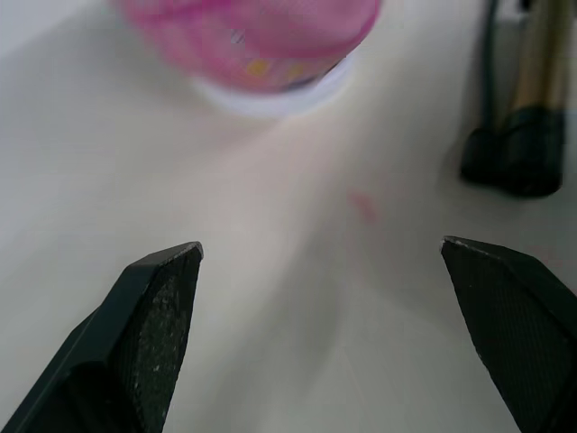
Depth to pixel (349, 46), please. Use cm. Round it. It's 18 centimeters away.
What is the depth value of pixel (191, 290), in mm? Roughly 93 millimeters from the viewpoint.
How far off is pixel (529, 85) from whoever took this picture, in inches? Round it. Pixel (529, 85) sits about 8 inches away.
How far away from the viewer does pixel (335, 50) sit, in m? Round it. Its depth is about 0.17 meters.
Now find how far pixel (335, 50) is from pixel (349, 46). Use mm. 10 millimeters or so.
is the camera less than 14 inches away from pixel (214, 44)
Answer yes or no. Yes.
